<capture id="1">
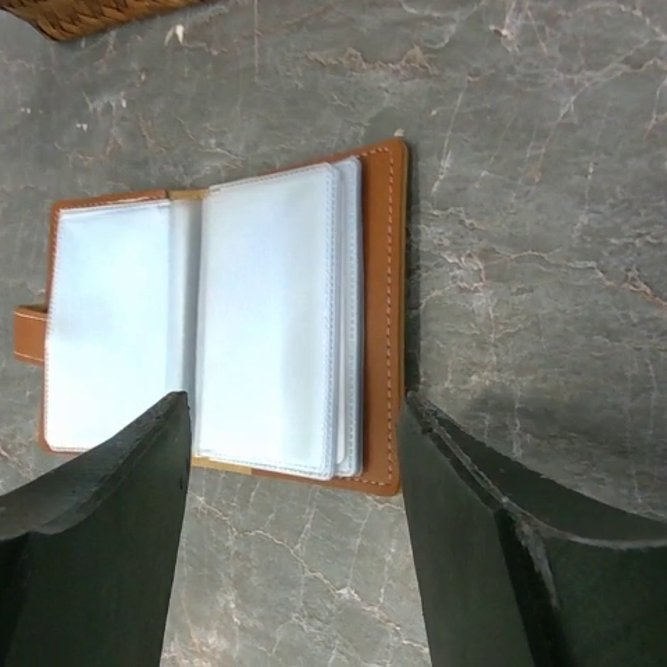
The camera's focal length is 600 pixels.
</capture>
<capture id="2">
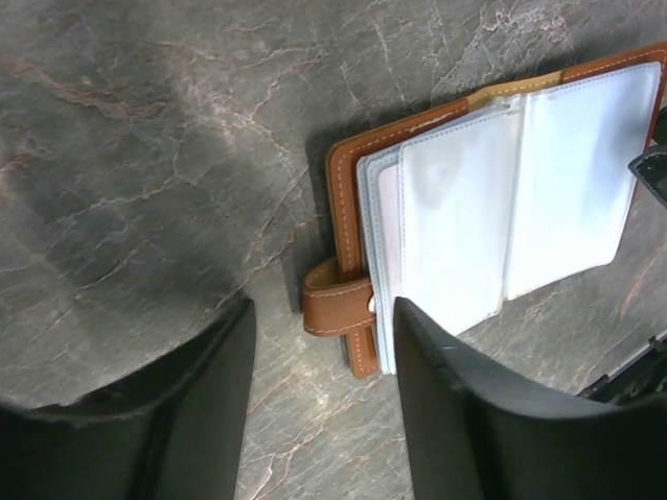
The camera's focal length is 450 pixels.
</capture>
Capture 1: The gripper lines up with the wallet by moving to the left.
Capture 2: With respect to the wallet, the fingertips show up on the left side of the frame.
